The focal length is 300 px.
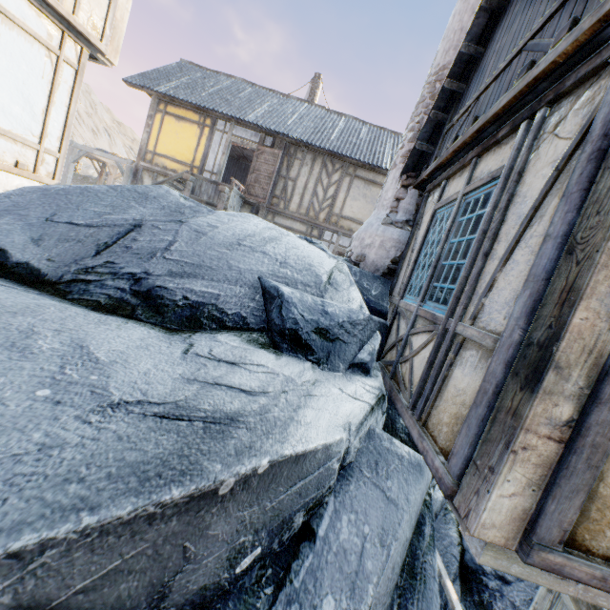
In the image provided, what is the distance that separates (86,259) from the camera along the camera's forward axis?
309cm

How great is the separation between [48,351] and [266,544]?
200 centimetres

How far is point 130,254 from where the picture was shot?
3268 millimetres

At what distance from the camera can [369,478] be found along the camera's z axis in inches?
116

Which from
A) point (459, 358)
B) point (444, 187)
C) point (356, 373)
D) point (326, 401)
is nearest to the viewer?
point (459, 358)

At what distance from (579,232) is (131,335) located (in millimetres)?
3056

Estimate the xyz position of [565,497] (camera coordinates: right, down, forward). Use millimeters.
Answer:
(1346, 992, 1575)

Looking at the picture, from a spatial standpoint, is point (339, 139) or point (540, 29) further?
point (339, 139)

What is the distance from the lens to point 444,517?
490 centimetres

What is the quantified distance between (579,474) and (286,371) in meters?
2.02

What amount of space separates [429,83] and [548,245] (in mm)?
5339

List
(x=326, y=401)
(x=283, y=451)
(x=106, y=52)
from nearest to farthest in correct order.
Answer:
1. (x=283, y=451)
2. (x=326, y=401)
3. (x=106, y=52)

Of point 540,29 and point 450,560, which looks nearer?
point 540,29

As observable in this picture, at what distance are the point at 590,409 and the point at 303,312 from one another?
2.44m

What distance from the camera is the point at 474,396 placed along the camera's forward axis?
2082 millimetres

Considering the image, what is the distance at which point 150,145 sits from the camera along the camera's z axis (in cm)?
1332

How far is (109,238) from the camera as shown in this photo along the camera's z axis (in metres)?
3.35

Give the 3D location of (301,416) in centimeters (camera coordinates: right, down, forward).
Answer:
(-3, 86, 236)

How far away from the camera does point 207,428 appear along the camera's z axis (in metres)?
1.80

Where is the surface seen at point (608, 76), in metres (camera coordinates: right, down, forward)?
(1.84, -1.38, 1.85)

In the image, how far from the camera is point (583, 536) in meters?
1.63

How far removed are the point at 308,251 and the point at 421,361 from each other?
2253 millimetres

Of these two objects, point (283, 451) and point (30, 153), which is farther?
point (30, 153)
